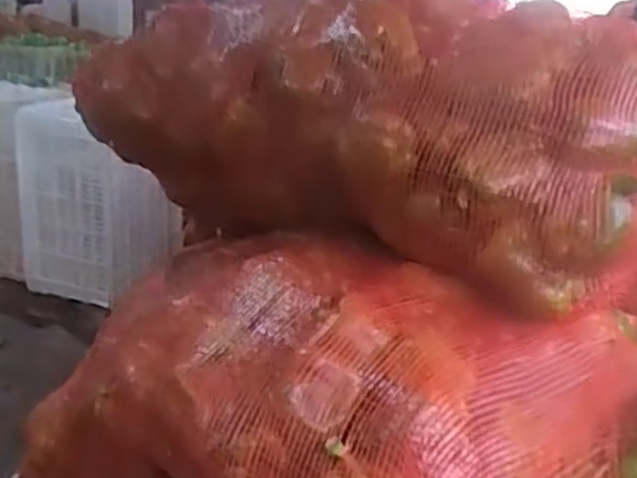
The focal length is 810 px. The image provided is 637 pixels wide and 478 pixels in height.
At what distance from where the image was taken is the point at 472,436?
65.3 centimetres

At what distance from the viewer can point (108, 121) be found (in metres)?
1.03

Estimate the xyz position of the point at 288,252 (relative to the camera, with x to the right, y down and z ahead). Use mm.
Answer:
(-34, 15, 907)

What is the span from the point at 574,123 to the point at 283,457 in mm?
399

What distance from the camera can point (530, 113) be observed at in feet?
2.51

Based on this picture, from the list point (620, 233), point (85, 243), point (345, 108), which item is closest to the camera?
point (620, 233)

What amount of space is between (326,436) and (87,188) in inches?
56.87

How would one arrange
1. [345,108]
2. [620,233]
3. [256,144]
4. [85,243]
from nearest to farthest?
[620,233] < [345,108] < [256,144] < [85,243]

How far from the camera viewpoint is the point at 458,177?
77.6 centimetres

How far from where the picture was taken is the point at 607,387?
0.80 meters

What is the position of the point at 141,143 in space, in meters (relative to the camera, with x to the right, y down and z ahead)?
(-0.230, -0.124, 1.045)

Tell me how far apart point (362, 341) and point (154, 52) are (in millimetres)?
535

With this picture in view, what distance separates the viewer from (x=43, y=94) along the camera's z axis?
2.26 m

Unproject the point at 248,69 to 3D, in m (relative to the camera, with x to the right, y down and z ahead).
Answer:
(-0.081, -0.195, 0.927)

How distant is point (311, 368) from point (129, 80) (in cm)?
52.9

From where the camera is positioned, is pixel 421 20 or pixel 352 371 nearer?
pixel 352 371

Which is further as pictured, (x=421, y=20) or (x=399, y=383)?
(x=421, y=20)

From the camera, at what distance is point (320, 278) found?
899mm

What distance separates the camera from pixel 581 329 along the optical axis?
31.81 inches

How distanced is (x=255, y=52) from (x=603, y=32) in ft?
1.24

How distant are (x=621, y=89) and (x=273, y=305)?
391 millimetres

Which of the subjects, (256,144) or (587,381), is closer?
(587,381)

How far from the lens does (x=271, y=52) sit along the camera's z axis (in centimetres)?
88.4
